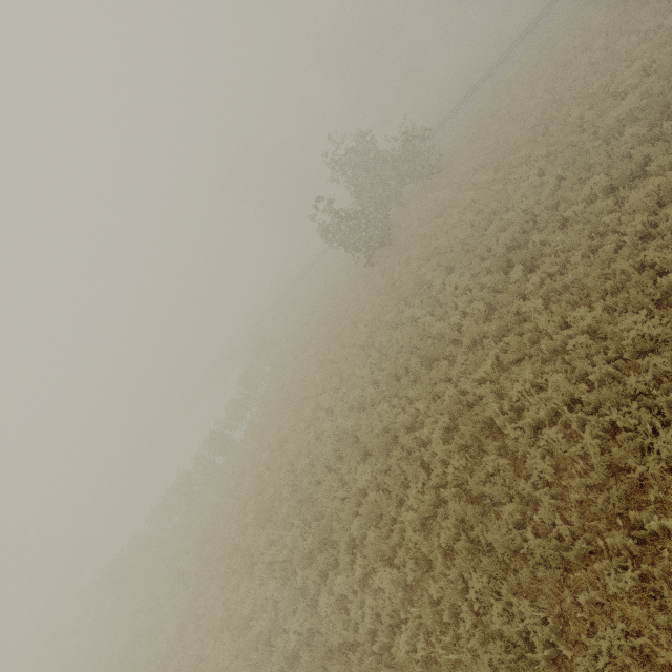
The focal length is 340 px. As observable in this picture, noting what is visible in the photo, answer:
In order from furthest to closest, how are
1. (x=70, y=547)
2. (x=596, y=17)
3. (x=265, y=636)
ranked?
(x=70, y=547) → (x=596, y=17) → (x=265, y=636)

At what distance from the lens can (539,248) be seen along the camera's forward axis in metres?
10.7

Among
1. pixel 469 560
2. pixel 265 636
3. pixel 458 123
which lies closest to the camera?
pixel 469 560

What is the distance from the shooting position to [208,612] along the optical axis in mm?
12961

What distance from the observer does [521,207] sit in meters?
12.5

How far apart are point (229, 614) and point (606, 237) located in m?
17.1

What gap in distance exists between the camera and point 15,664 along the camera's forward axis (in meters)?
34.6

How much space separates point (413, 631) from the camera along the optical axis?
684 centimetres

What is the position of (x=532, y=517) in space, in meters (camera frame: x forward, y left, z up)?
(6.60, -3.87, -3.56)

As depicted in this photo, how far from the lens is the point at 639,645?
464 centimetres

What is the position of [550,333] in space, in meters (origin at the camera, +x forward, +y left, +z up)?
(8.46, -5.41, 0.07)

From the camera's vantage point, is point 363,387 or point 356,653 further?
point 363,387

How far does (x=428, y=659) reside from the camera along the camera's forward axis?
652cm

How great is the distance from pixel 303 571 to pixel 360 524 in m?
2.07

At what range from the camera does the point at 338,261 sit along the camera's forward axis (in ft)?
101

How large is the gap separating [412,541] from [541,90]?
22.4 metres

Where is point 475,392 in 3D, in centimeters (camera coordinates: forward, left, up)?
(938, -389, -157)

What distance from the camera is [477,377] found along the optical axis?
9.19 metres

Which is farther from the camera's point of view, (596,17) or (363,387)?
(596,17)

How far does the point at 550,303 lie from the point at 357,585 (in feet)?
29.6

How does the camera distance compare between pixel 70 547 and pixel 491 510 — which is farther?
pixel 70 547
